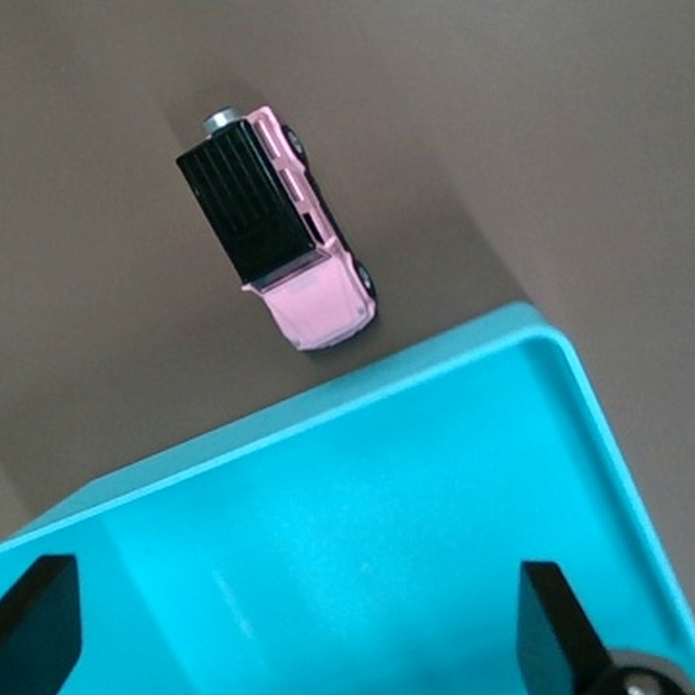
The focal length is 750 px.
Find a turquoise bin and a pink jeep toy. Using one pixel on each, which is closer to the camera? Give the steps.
Turquoise bin: pixel (301, 572), depth ≈ 44.7 cm
Pink jeep toy: pixel (248, 175), depth ≈ 35.9 cm
Depths: 35.9 < 44.7
Closer to the camera: pink jeep toy
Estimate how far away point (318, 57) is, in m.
0.389
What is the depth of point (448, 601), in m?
0.436
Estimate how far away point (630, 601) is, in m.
0.417
